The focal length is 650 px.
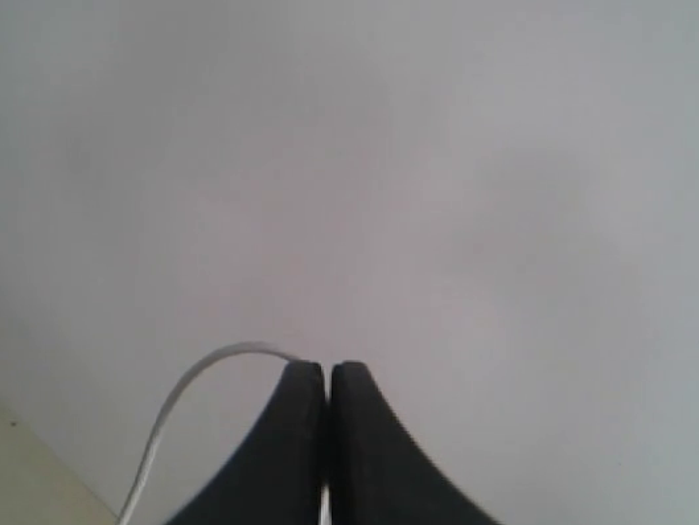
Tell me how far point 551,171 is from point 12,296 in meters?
0.746

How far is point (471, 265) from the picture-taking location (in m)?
0.533

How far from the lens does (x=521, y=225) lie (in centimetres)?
50.6

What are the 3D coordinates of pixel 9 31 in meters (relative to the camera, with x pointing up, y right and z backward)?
(0.289, -0.424, -0.790)

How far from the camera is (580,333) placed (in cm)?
50.1

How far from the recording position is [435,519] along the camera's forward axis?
7.2cm

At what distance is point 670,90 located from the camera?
44.0 cm

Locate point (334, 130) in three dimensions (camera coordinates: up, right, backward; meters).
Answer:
(0.118, -0.013, -0.574)

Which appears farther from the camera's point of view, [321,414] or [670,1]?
[670,1]

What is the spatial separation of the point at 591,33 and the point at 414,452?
1.445 feet

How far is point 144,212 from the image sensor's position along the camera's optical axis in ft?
2.367

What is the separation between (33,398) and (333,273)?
1.822 ft

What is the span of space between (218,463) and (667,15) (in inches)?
23.77

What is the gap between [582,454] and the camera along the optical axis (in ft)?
1.693

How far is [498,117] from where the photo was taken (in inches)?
19.62

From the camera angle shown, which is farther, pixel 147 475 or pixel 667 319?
pixel 147 475

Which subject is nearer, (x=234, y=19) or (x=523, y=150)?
(x=523, y=150)

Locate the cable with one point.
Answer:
(200, 365)
